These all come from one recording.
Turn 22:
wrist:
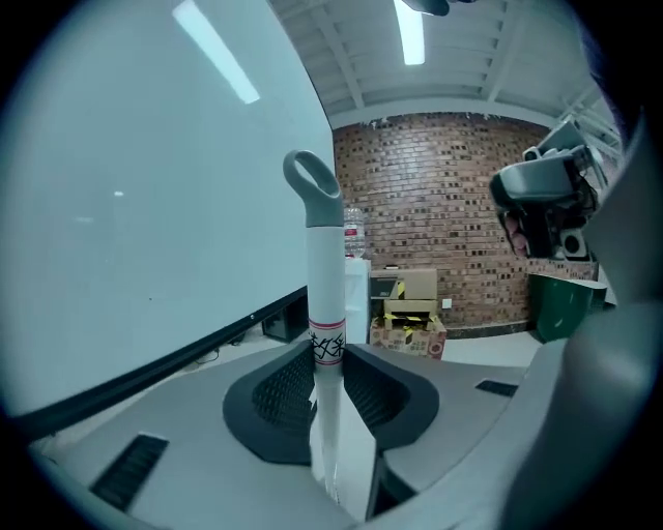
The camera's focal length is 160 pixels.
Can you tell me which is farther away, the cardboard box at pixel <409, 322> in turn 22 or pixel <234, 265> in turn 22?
cardboard box at pixel <409, 322> in turn 22

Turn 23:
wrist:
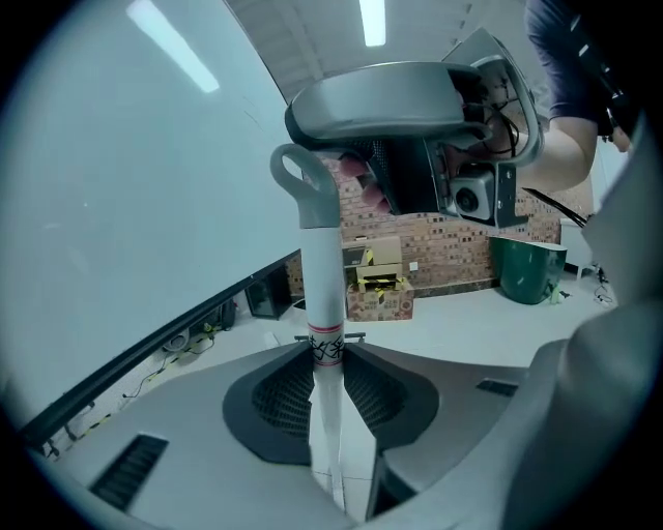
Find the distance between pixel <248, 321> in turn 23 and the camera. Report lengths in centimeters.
167.9

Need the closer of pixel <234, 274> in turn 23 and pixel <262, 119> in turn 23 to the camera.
pixel <234, 274> in turn 23

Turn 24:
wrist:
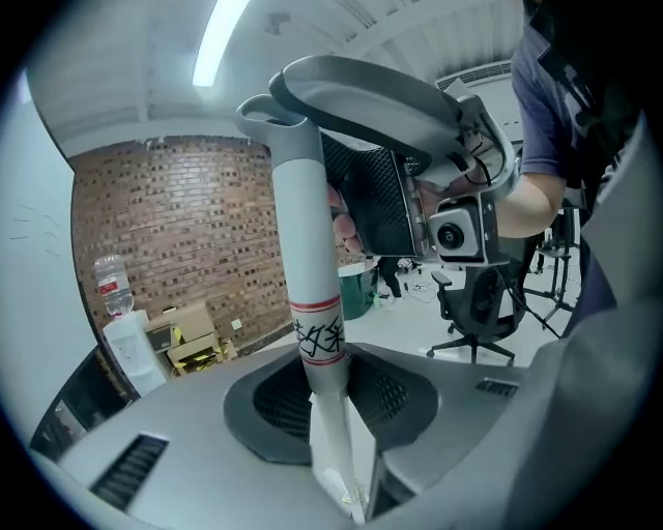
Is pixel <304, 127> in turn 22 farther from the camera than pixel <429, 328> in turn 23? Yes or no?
no

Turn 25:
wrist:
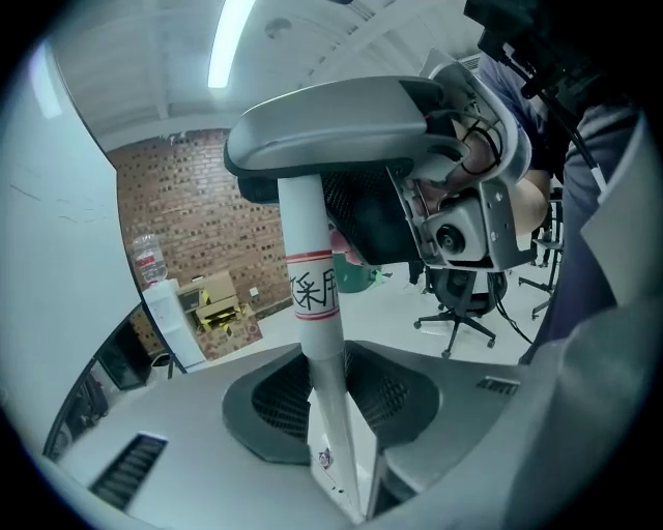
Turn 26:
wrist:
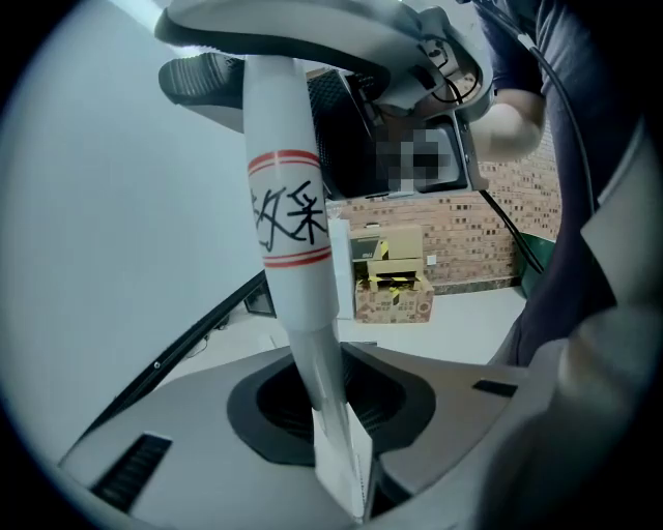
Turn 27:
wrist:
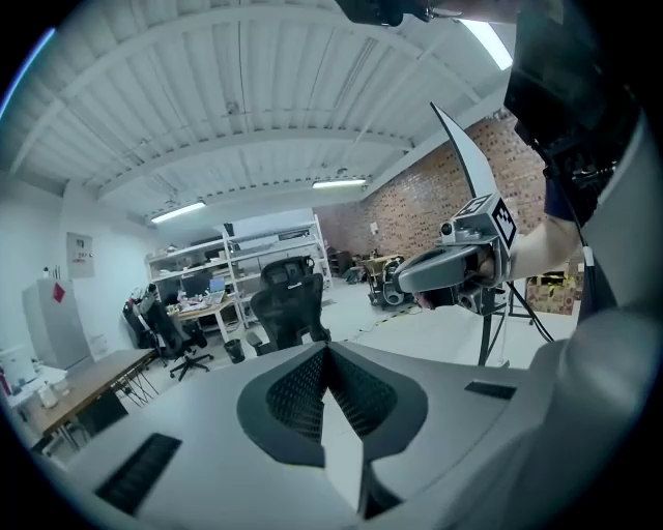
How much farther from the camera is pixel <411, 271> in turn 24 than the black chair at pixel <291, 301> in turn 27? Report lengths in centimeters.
217.4

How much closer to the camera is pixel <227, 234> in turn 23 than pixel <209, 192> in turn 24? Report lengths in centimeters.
102.7

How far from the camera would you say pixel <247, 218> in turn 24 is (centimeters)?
156.7

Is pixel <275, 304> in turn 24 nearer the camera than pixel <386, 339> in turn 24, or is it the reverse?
pixel <386, 339> in turn 24

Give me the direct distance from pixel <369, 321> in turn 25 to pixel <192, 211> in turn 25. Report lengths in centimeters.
218.5

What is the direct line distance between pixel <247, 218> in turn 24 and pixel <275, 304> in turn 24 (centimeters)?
104.6

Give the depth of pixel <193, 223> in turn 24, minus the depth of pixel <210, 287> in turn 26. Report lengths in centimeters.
105.1

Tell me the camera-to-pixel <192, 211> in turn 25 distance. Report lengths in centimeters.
134.0

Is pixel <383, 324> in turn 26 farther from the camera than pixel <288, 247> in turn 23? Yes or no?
yes

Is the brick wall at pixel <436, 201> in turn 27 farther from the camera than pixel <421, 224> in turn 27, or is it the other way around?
pixel <421, 224> in turn 27

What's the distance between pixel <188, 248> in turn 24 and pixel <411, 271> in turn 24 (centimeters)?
369.1

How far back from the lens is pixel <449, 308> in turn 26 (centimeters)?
116.9

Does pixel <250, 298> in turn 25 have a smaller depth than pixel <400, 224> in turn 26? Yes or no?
no

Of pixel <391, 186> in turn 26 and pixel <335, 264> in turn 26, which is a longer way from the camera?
pixel <335, 264> in turn 26

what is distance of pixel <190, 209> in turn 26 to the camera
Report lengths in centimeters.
13.2

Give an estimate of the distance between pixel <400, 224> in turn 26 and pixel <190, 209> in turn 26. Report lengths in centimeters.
146.7

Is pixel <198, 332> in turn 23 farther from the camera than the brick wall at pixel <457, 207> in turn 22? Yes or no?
yes

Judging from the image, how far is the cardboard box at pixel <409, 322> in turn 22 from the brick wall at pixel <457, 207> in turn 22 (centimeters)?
117.1

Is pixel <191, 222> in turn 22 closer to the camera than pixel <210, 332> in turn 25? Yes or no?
yes

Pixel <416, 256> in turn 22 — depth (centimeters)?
138.1

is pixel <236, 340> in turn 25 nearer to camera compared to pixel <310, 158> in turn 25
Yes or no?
no

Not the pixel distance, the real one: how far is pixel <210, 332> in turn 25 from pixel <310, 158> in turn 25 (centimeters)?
170.6

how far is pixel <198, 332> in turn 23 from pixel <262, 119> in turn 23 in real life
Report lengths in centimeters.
208.5

